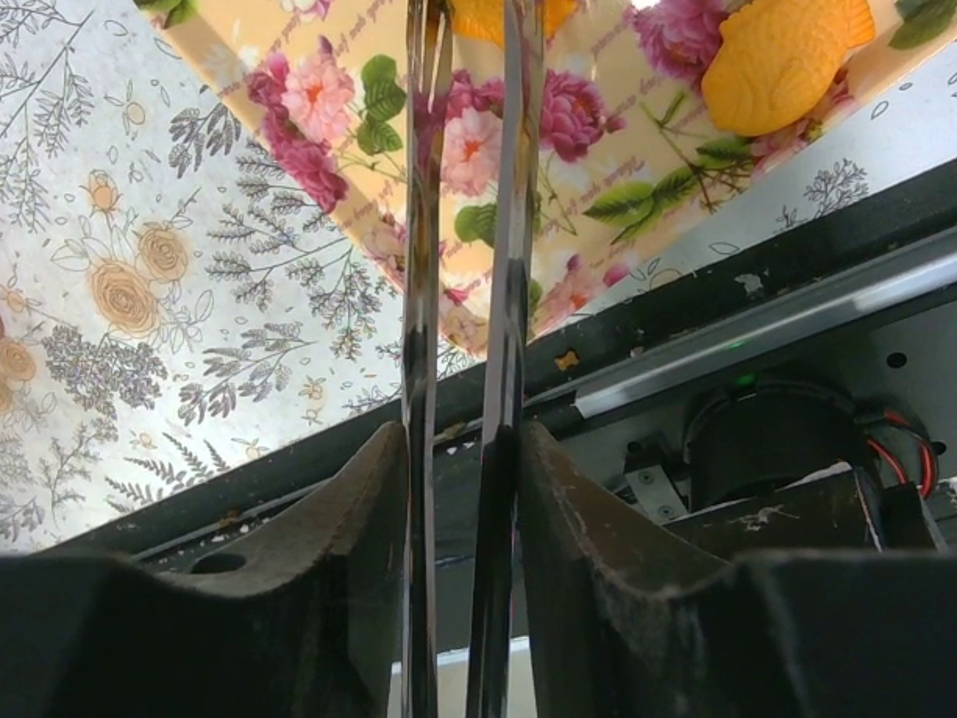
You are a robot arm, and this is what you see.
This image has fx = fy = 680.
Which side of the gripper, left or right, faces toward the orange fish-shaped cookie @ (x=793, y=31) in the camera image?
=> right
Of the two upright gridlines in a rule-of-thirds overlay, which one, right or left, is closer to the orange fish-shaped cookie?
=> right
